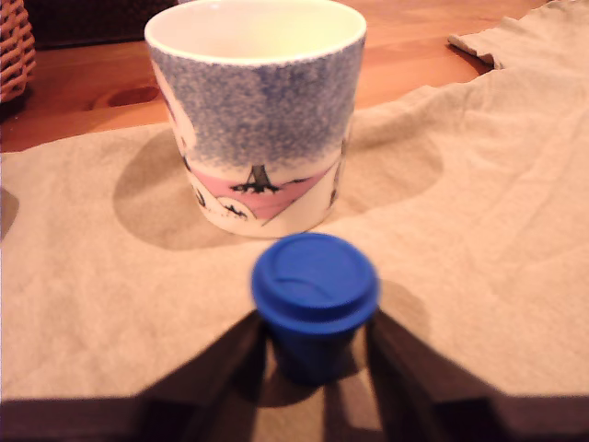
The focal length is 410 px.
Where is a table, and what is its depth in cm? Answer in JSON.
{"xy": [100, 93], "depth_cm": 29.7}
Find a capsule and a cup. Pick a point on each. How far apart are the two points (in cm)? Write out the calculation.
Capsule: pixel (315, 292), depth: about 10.3 cm
Cup: pixel (259, 119), depth: about 13.9 cm
Offset across the image: about 5.5 cm
Depth offset = 13.9 - 10.3 = 3.6 cm
Total distance = sqrt(offset across the image^2 + depth offset^2) = sqrt(5.5^2 + 3.6^2) = 6.6 cm
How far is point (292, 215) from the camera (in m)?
0.174
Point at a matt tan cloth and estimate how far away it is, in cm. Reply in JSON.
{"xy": [479, 230], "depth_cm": 18.4}
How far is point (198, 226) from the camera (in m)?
0.185
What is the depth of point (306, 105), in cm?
13.9
